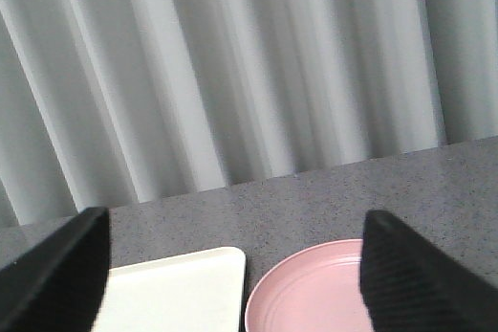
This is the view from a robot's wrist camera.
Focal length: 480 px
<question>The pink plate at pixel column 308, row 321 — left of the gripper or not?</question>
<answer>no</answer>
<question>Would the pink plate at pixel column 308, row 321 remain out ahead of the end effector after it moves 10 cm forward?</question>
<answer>yes</answer>
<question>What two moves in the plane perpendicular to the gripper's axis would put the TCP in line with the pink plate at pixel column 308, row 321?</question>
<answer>6.9 cm right, 27.3 cm down</answer>
